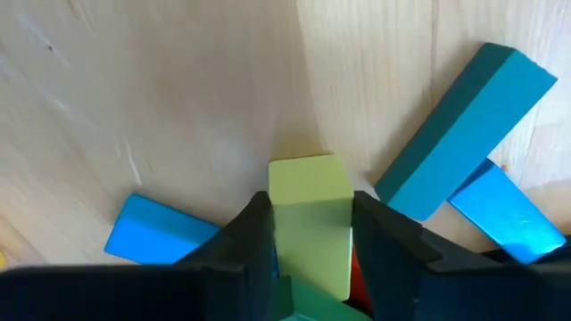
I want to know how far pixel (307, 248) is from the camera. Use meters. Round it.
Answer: Roughly 0.11 m.
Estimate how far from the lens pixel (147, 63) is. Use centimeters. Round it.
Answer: Roughly 10 cm from the viewpoint.
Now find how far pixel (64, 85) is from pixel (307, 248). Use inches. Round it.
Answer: I get 4 in.
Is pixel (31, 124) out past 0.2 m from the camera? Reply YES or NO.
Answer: NO
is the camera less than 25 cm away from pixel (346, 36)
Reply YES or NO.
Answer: YES
